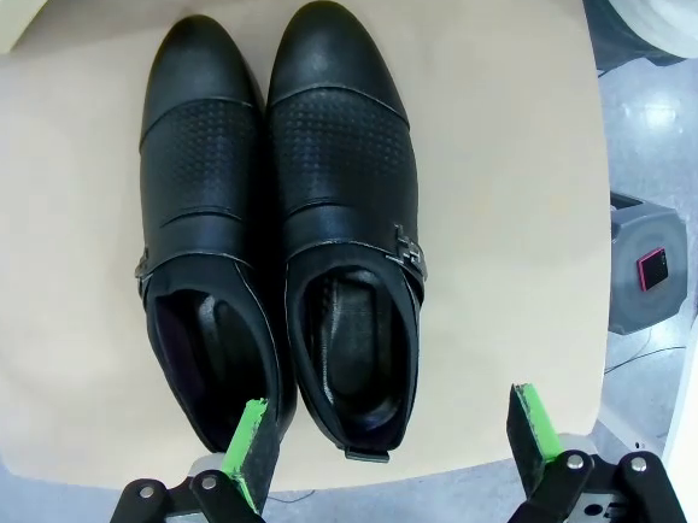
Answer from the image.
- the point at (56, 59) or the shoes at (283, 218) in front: The shoes at (283, 218).
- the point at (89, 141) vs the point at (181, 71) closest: The point at (181, 71).
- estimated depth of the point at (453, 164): 28.7 cm.
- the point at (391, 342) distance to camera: 23.5 cm.
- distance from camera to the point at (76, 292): 29.5 cm.
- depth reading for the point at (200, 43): 23.2 cm.
